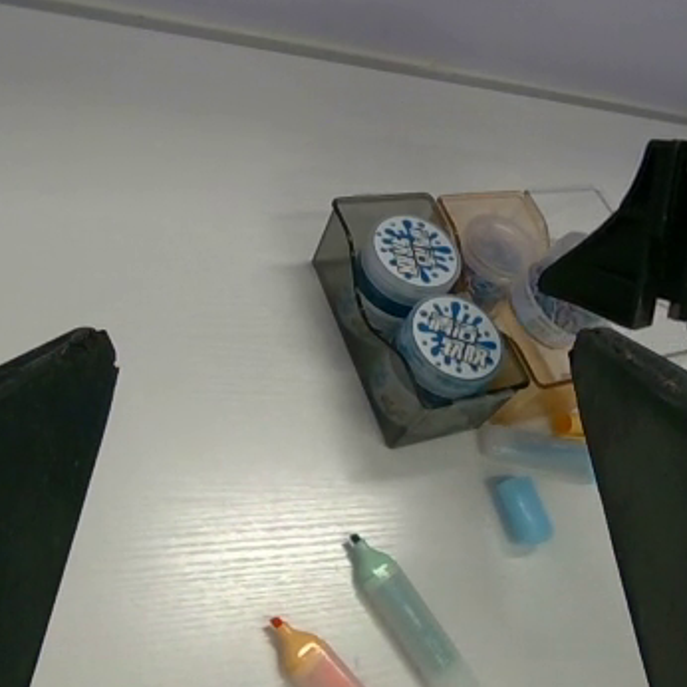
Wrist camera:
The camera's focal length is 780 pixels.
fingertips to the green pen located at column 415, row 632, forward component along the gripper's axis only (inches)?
0.9
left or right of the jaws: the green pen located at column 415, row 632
right
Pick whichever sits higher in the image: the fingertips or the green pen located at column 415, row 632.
the fingertips
